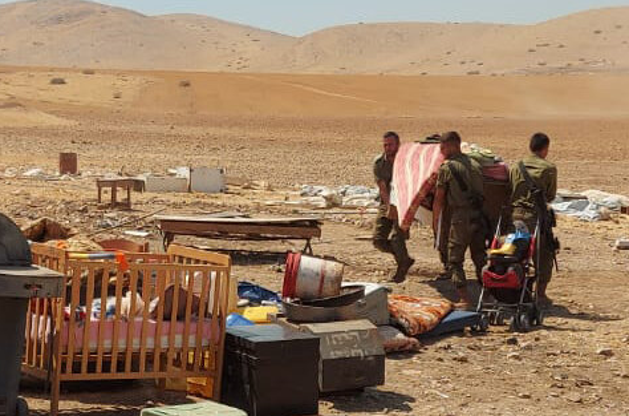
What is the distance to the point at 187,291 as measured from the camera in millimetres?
8478

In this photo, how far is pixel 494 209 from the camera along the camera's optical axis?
1354 centimetres

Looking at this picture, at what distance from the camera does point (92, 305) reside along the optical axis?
8.20 metres

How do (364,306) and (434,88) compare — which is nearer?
(364,306)

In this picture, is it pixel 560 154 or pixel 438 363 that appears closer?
pixel 438 363

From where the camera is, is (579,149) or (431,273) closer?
(431,273)

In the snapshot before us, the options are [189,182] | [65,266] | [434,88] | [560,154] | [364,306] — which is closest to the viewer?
[65,266]

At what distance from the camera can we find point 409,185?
13.9 meters

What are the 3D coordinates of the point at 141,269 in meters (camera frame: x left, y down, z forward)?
(1.02, 0.36, 8.24)

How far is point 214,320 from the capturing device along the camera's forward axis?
8.58 m

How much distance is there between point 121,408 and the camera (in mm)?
8601

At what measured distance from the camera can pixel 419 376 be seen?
10118 mm

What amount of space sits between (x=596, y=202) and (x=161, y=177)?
7.56 meters

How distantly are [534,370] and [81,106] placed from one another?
50737 millimetres

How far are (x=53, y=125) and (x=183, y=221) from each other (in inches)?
1280

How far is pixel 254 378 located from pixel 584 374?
3.25 meters

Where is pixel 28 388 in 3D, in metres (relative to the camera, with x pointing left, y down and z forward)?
(1.80, 1.14, 8.81)

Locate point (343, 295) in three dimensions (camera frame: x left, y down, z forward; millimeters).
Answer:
(-210, 646, 10299)

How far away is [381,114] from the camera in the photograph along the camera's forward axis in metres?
61.1

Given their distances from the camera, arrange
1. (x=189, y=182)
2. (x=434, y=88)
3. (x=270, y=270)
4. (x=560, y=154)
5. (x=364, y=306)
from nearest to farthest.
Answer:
(x=364, y=306)
(x=270, y=270)
(x=189, y=182)
(x=560, y=154)
(x=434, y=88)

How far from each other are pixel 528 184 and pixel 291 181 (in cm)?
1655

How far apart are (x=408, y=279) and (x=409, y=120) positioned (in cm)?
4266

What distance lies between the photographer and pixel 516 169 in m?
12.8
